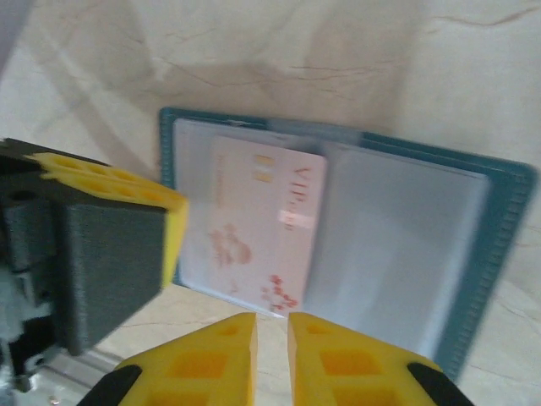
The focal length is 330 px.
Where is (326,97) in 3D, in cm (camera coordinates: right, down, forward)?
(2.5, -4.4, 13.7)

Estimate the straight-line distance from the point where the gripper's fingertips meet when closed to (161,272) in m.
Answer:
0.055

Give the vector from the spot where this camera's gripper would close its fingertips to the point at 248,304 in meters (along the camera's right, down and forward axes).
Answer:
(-0.011, 0.018, 0.083)

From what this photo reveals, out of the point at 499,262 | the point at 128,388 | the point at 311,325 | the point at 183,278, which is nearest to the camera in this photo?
the point at 128,388

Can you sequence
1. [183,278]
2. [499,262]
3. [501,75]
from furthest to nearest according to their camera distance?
1. [183,278]
2. [499,262]
3. [501,75]

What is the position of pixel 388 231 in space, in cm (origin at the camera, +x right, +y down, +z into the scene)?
(5.4, 1.2, 14.7)

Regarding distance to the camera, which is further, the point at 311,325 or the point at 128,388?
the point at 311,325

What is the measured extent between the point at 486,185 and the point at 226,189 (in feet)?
0.354

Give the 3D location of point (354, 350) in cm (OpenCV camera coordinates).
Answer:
(1.9, 3.1, 7.0)

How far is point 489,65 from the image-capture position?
11.4 centimetres

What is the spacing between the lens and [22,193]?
0.092 m

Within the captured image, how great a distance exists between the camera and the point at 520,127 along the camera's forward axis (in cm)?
11.7

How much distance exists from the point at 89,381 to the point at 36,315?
230 millimetres

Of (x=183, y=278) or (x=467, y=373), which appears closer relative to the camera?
(x=467, y=373)

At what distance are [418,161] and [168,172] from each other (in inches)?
4.75

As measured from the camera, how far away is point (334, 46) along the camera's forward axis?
0.425 ft

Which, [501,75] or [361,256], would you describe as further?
[361,256]

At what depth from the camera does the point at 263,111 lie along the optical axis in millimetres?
149

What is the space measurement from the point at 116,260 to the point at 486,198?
138mm

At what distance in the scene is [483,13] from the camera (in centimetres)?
11.0

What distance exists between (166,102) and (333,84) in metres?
0.083

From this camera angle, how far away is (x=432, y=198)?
136 mm

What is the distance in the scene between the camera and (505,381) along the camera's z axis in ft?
0.496

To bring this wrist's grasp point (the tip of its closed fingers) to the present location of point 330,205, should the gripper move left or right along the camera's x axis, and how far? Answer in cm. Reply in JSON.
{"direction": "right", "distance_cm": 2.8}

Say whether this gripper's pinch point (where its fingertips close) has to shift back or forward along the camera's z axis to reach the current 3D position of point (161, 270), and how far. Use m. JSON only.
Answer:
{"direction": "forward", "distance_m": 0.034}

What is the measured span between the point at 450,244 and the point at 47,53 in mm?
226

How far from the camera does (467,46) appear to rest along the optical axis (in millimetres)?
115
